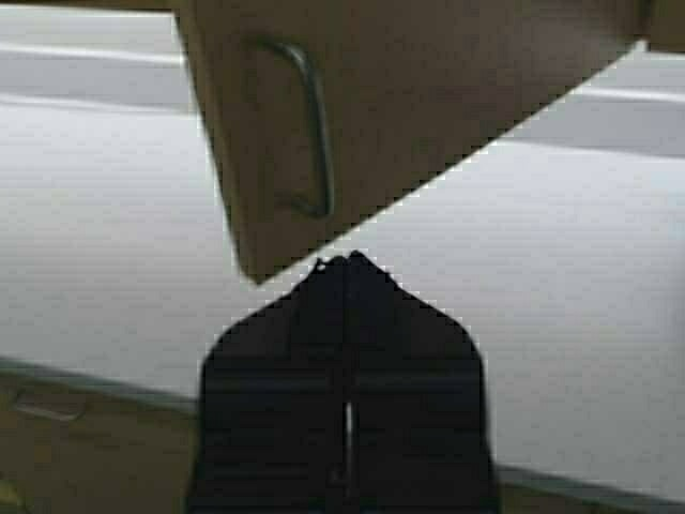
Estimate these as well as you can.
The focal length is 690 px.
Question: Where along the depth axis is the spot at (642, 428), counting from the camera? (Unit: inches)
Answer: 25.0 inches, roughly.

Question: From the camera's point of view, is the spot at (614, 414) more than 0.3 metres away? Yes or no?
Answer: yes

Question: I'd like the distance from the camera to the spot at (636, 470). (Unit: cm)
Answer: It's roughly 60.4 centimetres from the lens.

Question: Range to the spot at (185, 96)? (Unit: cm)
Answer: Estimated at 106.0 centimetres.

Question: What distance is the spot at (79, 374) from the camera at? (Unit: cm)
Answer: The spot at (79, 374) sits about 70.5 centimetres away.

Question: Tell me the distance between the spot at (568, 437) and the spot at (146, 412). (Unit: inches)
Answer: Around 16.4 inches, point to point.

